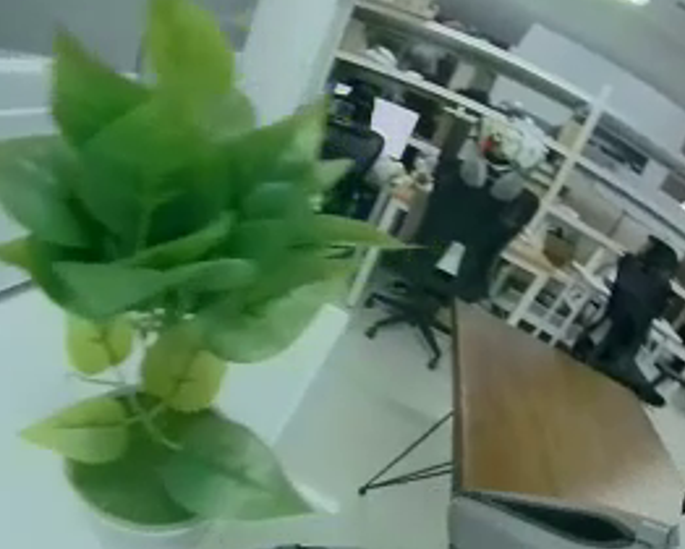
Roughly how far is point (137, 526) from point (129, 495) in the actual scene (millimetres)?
Roughly 18 millimetres.
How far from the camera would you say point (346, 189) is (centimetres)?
Maybe 237.6 centimetres.
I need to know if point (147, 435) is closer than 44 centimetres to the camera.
Yes.
